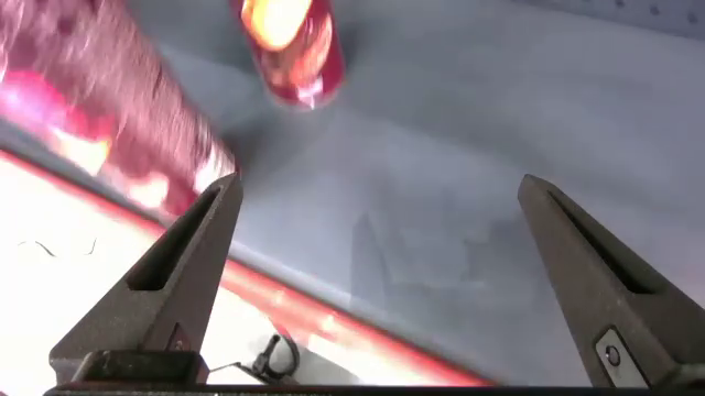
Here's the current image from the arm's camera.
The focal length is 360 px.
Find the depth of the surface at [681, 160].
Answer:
Approximately 23.1 centimeters.
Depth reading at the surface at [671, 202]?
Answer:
Approximately 21.9 centimeters.
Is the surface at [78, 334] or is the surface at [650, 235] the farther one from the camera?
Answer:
The surface at [650, 235].
